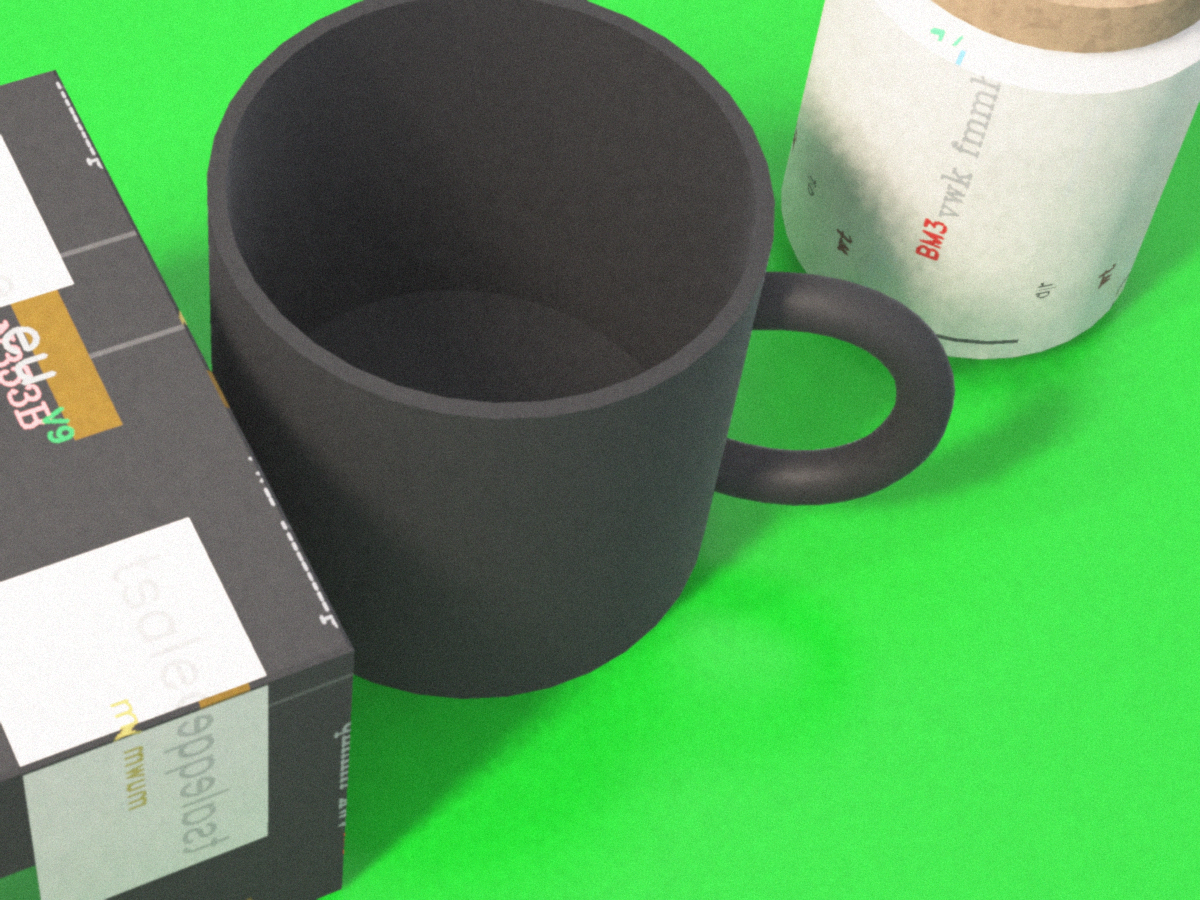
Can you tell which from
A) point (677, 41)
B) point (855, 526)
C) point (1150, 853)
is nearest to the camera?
point (1150, 853)

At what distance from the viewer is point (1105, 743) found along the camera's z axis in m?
0.497

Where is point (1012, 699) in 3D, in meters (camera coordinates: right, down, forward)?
(0.074, 0.045, 0.501)

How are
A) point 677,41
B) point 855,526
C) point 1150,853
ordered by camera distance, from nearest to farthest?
point 1150,853 → point 855,526 → point 677,41

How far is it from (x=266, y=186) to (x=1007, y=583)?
15.5 cm

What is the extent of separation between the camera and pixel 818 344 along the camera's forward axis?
543 millimetres

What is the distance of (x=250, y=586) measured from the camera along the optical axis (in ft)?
1.332

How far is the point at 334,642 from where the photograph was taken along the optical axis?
40.2 centimetres

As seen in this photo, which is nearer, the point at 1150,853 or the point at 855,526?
the point at 1150,853

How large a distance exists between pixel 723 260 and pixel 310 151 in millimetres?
75

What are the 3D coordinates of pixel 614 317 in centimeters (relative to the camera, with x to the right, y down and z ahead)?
(0.3, -2.5, 52.8)

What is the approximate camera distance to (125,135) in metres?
0.557

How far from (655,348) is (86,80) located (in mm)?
134

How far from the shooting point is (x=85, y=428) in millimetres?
419

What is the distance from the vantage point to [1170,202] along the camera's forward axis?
57.4cm

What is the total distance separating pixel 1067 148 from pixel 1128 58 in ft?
0.065

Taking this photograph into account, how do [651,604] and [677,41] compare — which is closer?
[651,604]

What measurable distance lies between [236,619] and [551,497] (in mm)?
62

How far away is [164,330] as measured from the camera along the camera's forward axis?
1.415 feet

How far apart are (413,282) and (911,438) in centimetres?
11.0

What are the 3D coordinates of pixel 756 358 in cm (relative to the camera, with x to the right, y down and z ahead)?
(3.0, -1.8, 54.0)

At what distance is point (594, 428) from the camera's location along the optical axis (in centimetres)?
42.8
